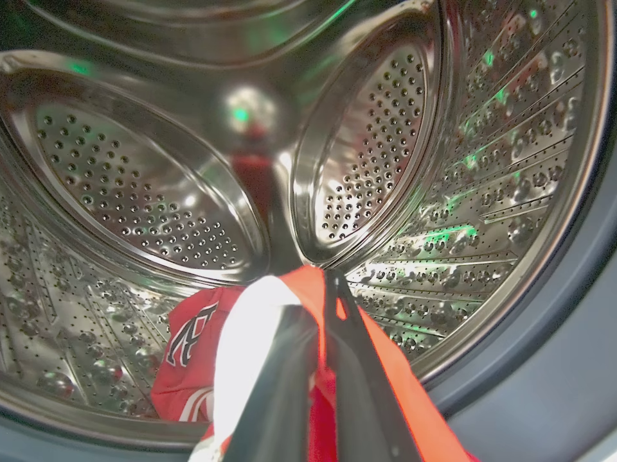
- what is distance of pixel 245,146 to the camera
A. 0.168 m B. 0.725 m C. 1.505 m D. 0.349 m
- D.
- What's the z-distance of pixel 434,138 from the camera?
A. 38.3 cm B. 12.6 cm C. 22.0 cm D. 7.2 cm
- A.
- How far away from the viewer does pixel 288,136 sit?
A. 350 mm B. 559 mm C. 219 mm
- A.
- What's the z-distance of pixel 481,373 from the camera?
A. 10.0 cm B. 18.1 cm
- B.
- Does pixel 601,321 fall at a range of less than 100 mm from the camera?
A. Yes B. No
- B.
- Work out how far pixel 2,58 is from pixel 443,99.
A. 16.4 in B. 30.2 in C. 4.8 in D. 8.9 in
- A.
